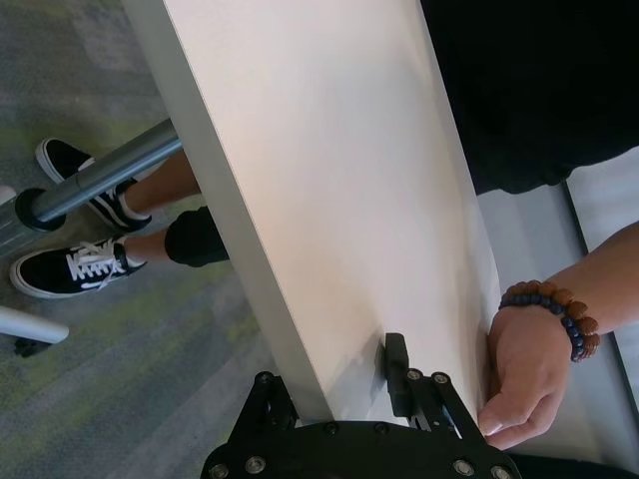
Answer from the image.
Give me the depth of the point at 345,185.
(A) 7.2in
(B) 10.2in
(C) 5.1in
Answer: A
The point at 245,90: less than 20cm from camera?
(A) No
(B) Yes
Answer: B
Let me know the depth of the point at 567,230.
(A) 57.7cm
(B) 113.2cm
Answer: B
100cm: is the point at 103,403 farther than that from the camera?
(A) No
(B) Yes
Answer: A
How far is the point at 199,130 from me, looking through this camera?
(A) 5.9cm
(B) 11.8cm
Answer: B
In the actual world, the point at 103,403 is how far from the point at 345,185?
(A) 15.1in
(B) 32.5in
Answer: B
